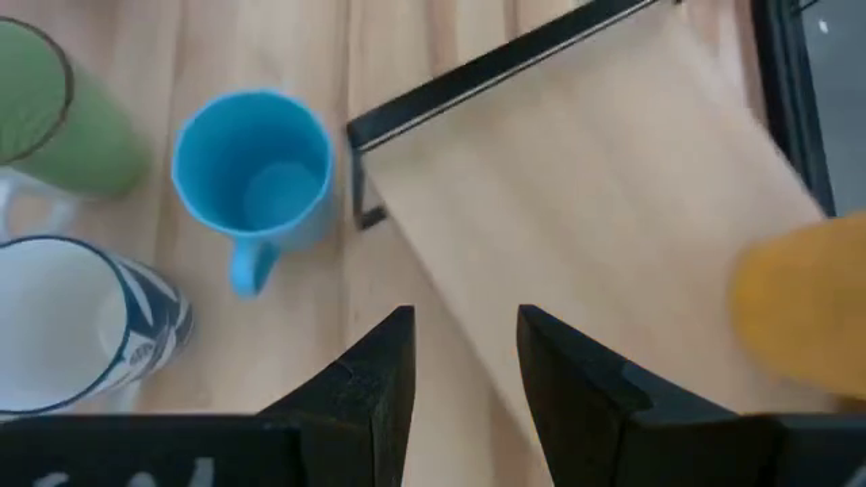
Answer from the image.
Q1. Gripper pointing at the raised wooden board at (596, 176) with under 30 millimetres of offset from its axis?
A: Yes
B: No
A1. B

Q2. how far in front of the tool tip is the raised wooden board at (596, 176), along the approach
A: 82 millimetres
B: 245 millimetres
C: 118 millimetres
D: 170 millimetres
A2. C

